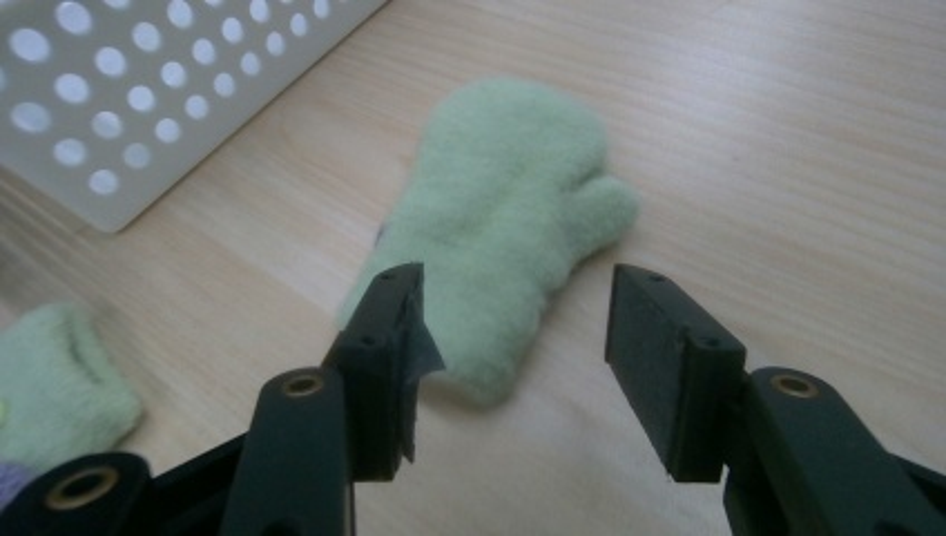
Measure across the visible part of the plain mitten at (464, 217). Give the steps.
Real span ~ 6.5 cm
Endpoints: (407, 183), (568, 280)
Apparent span = sqrt((568 - 407)**2 + (280 - 183)**2) = 188 px
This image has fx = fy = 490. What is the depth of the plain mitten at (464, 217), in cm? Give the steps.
Depth = focal length * real span / apparent span = 490 * 6.5 / 188 = 16.9 cm
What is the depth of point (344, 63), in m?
0.23
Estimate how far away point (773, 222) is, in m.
0.17
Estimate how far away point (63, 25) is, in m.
0.14
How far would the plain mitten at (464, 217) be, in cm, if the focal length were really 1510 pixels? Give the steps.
Depth = focal length * real span / apparent span = 1510 * 6.5 / 188 = 52.2 cm
